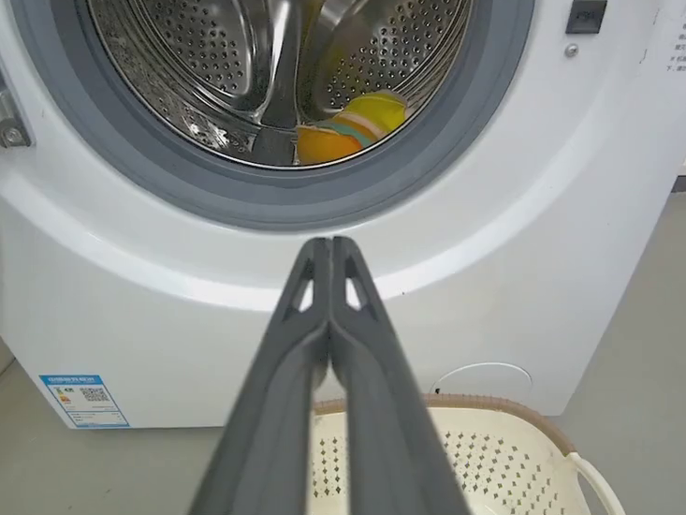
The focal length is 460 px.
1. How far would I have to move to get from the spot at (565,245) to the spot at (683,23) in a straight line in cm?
18.1
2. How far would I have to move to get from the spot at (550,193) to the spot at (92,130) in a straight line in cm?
35.6
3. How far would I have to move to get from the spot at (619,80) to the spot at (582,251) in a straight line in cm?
14.7
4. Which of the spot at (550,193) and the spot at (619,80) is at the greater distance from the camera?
spot at (550,193)
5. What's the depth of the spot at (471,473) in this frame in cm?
50.5
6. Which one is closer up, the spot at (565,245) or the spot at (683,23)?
spot at (683,23)
